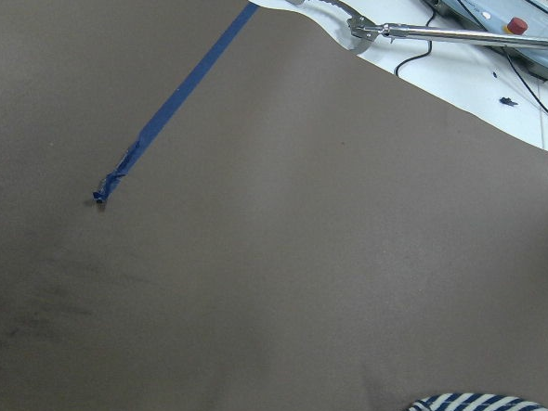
[INFO] viewer distance to point (252, 41): 363mm
[INFO] farther from lens, point (540, 66) or point (41, 344): point (540, 66)
[INFO] point (405, 113) distance from viewpoint: 373mm
